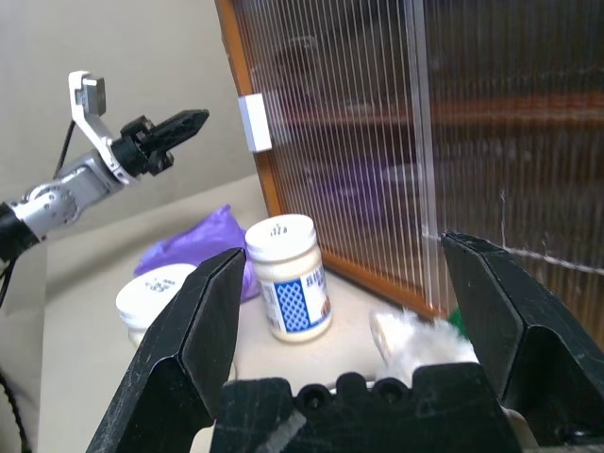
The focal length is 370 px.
Input: which of the surface at (588, 201) and the surface at (279, 383) does the camera see from farther away
Output: The surface at (588, 201)
Input: Tell me the distance between the camera and the surface at (549, 378).
Output: 65 millimeters
Input: Need depth of the surface at (392, 91) from the camera.
Output: 238 millimeters
Input: How far does the camera sit from the surface at (546, 256)?
Output: 189 millimeters
